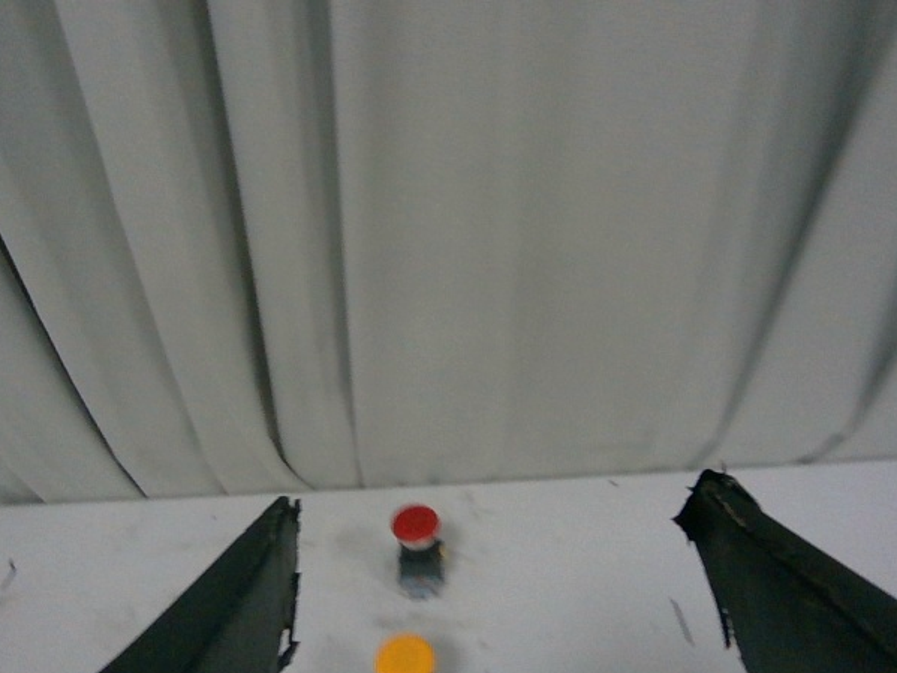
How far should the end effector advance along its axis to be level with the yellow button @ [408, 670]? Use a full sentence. Along the tool axis, the yellow button @ [408, 670] sits beyond the tool tip by 5.8 inches.
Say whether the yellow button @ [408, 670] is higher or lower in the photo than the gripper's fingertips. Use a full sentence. The yellow button @ [408, 670] is lower in the photo.
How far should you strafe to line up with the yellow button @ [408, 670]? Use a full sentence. The off-center distance of the yellow button @ [408, 670] from the gripper centerline is 0.7 inches left.
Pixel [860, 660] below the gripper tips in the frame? Yes.
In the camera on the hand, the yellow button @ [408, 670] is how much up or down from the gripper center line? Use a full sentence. In gripper coordinates, the vertical delta from the gripper's pointing axis to the yellow button @ [408, 670] is 10.9 inches down.
